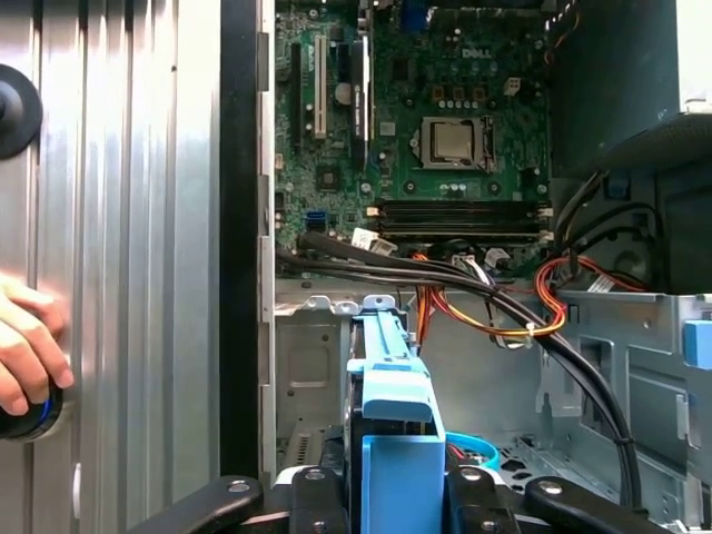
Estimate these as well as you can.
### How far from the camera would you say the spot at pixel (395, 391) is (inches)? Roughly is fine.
5

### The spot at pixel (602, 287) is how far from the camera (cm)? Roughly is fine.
35

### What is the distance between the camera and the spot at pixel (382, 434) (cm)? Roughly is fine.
11

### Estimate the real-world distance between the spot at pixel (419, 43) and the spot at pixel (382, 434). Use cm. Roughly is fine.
37

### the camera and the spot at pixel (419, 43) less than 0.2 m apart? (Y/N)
N.

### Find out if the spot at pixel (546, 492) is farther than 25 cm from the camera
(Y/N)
N.

